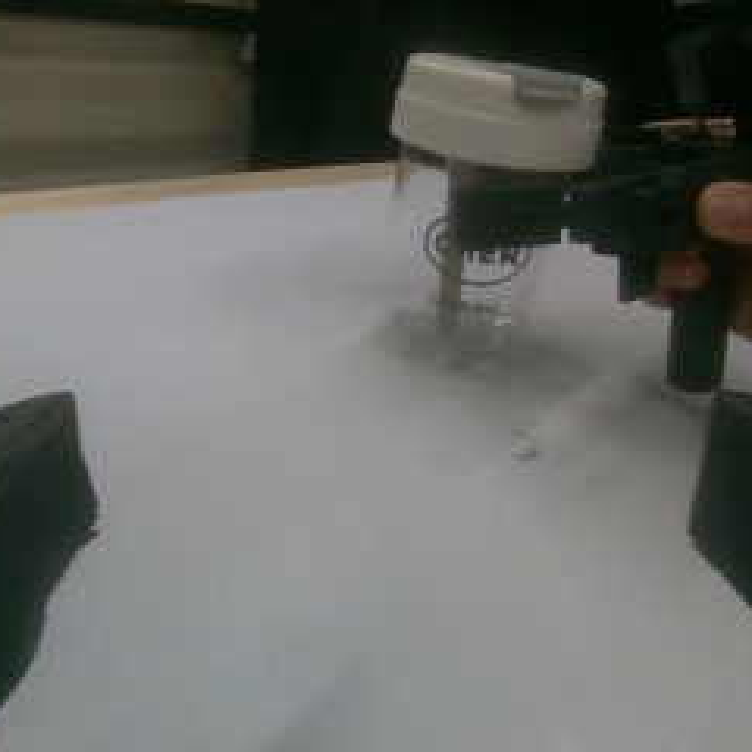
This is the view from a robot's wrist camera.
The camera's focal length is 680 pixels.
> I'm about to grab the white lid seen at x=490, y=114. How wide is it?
Approx. 1.5 inches.
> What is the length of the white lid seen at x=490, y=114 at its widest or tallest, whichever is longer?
Approx. 3.1 inches.
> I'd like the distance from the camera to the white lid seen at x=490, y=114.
Approx. 9.7 inches.
